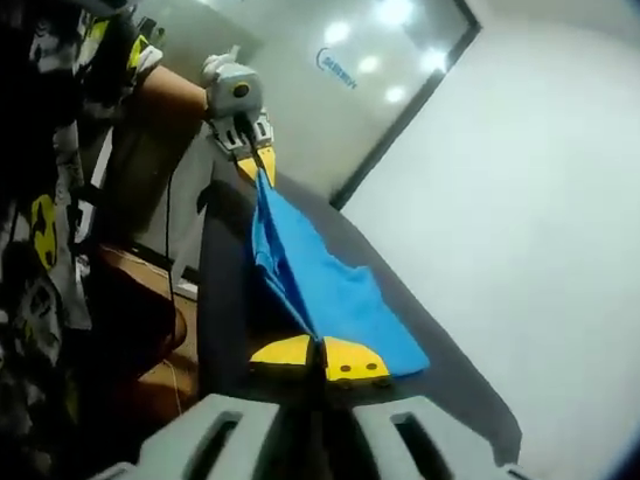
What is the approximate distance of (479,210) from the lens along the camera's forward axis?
0.708 m

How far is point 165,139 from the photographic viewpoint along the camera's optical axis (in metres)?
0.848

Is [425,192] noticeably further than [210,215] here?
Yes

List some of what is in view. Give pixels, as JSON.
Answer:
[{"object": "glass wall", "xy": [334, 61]}, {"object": "white wall", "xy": [556, 213]}]

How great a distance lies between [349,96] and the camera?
1007mm

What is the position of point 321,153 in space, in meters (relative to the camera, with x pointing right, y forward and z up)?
(0.008, 1.137, 0.415)

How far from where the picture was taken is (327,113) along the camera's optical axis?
3.373ft

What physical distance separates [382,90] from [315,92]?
34.9cm

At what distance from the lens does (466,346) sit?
581 mm

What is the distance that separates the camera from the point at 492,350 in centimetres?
51.4

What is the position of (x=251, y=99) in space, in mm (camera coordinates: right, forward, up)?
(-90, 275, 181)

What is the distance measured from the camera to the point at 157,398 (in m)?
0.548

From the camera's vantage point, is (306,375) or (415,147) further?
(415,147)

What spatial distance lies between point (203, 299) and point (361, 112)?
1142 mm

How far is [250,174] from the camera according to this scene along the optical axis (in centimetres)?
28.4

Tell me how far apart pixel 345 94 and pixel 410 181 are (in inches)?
19.87

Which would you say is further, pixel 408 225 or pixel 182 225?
pixel 182 225
